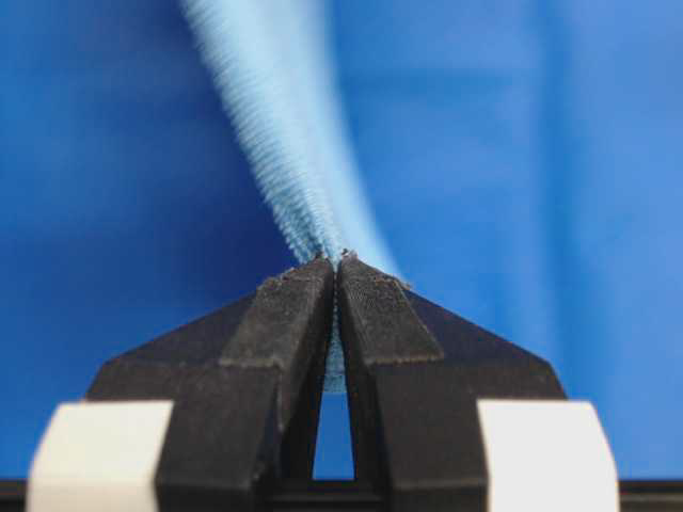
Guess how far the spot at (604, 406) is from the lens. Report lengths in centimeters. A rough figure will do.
Estimated at 27 cm.
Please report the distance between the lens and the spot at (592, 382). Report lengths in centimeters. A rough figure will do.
Its depth is about 27 cm.
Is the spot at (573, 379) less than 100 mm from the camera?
no
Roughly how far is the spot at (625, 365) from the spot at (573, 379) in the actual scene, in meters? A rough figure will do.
Just about 0.02 m.
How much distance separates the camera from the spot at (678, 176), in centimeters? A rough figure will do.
The camera is 27 cm from the spot at (678, 176).
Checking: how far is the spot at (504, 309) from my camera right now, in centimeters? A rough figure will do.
I'd say 27 cm.
